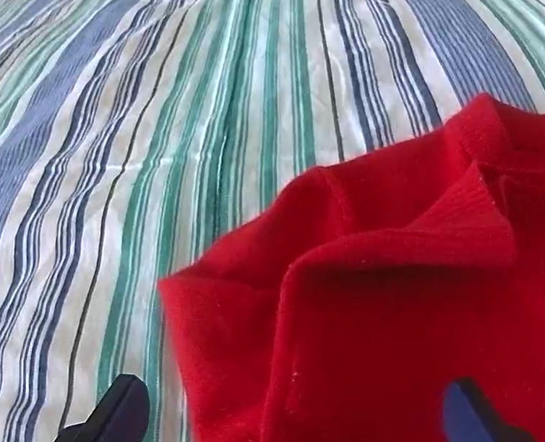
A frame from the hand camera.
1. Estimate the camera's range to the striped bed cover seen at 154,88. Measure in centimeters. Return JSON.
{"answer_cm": 29.7}
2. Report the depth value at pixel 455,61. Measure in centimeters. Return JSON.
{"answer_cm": 26.6}
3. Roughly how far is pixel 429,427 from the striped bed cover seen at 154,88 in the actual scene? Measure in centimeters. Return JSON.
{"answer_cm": 26.8}
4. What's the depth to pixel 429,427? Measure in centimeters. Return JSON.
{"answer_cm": 12.9}
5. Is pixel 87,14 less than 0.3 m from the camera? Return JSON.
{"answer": false}
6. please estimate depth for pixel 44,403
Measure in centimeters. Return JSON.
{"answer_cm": 16.0}
